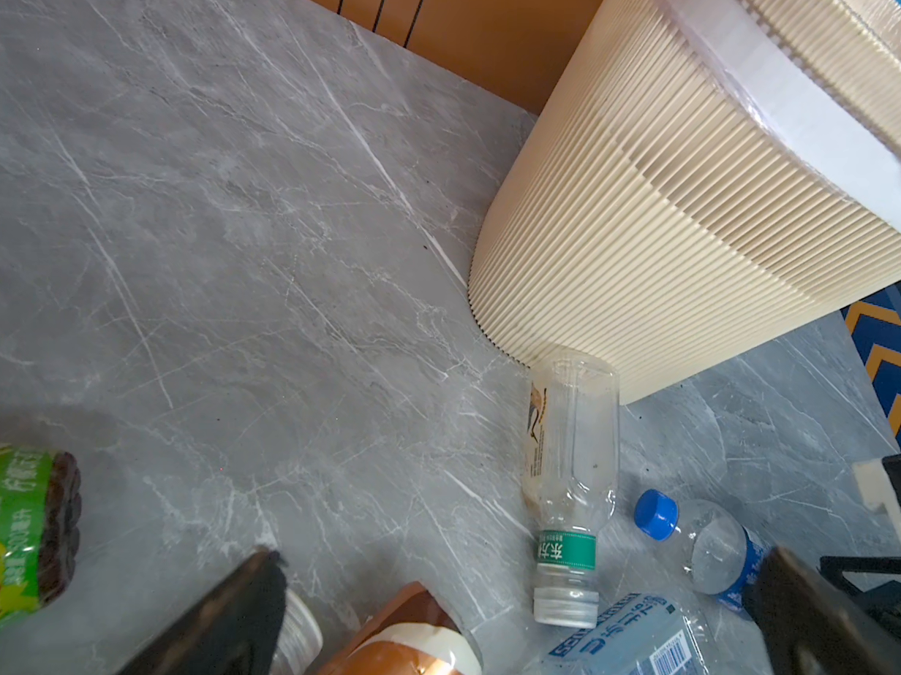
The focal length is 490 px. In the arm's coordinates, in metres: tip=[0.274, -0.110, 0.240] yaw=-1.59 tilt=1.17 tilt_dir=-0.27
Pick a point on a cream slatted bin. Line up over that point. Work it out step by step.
Cream slatted bin: at (767, 152)
Where the gripper would land: (306, 644)
Error right in the image ~ 0.116 m
Error up in the image ~ 0.167 m
Image right, in the arm's axes = (cos(yaw), sin(yaw)) = (cos(-1.59), sin(-1.59)) = (-0.019, -1.000)
Image up, in the arm's axes = (-sin(yaw), cos(yaw)) = (1.000, -0.019)
Move = error right * image right + error up * image up = 0.116 * (-0.019, -1.000) + 0.167 * (1.000, -0.019) = (0.165, -0.119) m
Target = tip + move = (0.274, -0.110) + (0.165, -0.119) = (0.439, -0.229) m
Distance to move = sqrt(0.165**2 + (-0.119)**2) = 0.203 m
Lined up already (within 0.02 m)? 0.203 >= 0.02, so no
